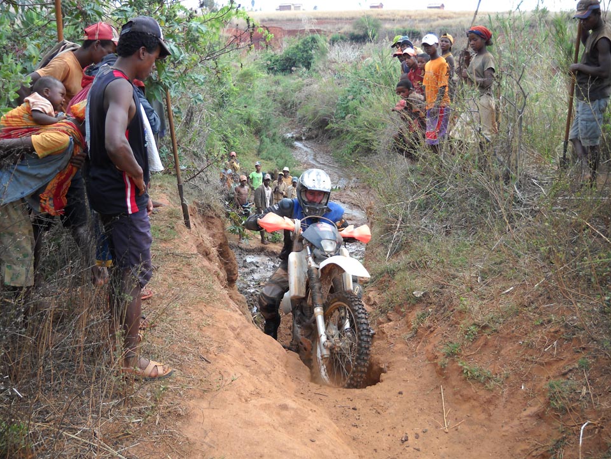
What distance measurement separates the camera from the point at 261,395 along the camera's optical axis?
3.96m

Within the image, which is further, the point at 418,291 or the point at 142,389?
the point at 418,291

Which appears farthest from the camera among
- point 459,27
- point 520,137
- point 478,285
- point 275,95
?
point 459,27

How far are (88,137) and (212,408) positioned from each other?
69.9 inches

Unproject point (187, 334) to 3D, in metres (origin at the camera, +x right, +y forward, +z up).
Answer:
(-0.90, 4.37, -0.80)

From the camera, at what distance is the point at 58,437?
2.63 metres

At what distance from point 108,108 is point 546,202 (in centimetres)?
431

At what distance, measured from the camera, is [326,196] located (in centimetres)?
625

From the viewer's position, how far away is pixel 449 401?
479 cm

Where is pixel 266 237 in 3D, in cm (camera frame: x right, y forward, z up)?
(-98, 1422, -19)

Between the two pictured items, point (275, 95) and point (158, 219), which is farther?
point (275, 95)

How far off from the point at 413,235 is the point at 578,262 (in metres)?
3.38

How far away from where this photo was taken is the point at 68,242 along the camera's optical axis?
147 inches

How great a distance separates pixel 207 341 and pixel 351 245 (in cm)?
777

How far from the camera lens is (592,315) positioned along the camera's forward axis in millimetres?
4195

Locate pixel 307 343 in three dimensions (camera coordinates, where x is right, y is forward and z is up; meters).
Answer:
(0.02, 6.09, -1.22)

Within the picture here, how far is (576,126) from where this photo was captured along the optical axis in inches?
244

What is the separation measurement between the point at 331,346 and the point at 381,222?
3.69 m

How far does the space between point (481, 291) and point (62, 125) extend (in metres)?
4.05

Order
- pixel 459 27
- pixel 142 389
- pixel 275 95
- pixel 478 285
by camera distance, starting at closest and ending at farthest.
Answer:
pixel 142 389
pixel 478 285
pixel 275 95
pixel 459 27

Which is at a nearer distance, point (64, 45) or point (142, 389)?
point (142, 389)

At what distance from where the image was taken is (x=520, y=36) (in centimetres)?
765

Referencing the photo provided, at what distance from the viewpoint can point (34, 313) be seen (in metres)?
3.20
